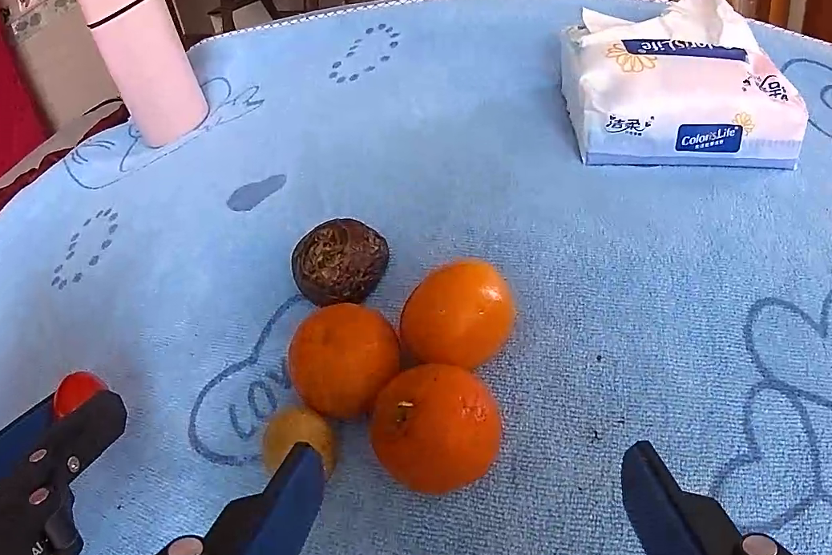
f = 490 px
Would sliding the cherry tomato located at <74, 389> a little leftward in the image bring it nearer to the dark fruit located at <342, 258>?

no

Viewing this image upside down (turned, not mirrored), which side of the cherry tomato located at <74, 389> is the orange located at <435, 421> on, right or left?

left

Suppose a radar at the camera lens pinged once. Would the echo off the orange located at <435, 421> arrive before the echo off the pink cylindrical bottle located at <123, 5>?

yes

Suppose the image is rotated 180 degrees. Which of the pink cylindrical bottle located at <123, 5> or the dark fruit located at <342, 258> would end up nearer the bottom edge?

the pink cylindrical bottle

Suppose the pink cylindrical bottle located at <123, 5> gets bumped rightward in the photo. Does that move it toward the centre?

yes

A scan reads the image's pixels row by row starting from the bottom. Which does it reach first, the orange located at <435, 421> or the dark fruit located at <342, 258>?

the orange

